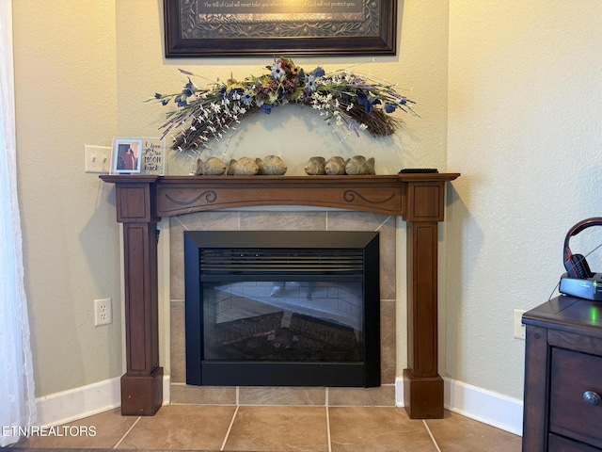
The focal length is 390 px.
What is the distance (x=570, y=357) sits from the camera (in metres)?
1.05

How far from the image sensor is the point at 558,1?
1.56 metres

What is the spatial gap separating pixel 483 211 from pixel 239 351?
136 centimetres

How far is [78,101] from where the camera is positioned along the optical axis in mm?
1842

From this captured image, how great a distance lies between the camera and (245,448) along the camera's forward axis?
5.32 feet

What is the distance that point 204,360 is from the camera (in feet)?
6.49

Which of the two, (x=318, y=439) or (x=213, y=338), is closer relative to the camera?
(x=318, y=439)

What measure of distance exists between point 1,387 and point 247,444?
1.00 metres

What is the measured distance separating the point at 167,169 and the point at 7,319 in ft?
3.00

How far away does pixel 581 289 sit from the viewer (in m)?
1.28

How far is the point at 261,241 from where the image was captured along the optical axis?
6.31 ft

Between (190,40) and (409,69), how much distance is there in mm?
1070

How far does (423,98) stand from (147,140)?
1.36 m

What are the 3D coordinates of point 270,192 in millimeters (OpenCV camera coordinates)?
(-142, -155, 1831)

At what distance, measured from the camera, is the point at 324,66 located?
192cm

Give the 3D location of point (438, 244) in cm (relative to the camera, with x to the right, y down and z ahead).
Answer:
(67, 9, 191)

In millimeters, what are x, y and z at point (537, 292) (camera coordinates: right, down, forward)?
(1000, 280, 1665)

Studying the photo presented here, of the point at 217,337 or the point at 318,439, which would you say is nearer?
the point at 318,439

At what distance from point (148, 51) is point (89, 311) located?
1297mm

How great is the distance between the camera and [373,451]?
1600 millimetres
